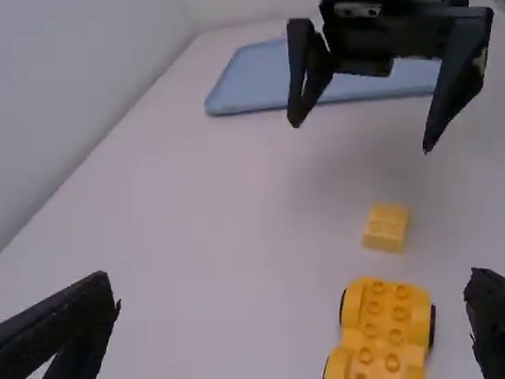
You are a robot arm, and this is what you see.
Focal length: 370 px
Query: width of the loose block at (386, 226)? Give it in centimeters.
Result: Probably around 3.5 centimeters.
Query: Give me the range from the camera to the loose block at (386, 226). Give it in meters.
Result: Around 0.309 meters.
